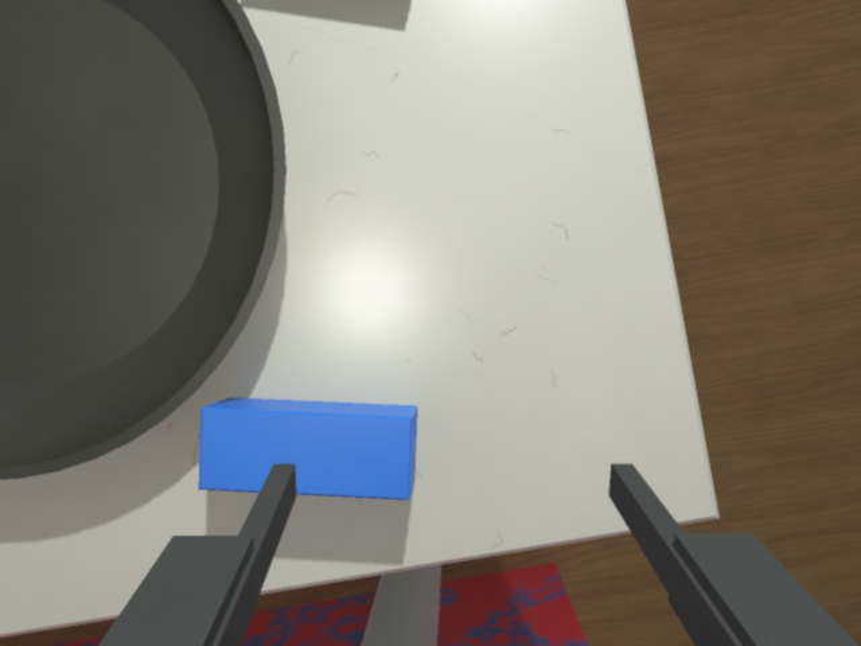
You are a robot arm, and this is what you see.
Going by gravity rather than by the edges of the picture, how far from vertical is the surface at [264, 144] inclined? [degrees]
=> 44 degrees.
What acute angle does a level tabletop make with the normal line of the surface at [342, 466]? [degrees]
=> 90 degrees.
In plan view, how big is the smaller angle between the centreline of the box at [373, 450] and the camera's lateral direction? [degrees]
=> 2 degrees.
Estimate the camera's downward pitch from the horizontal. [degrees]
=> 88 degrees.
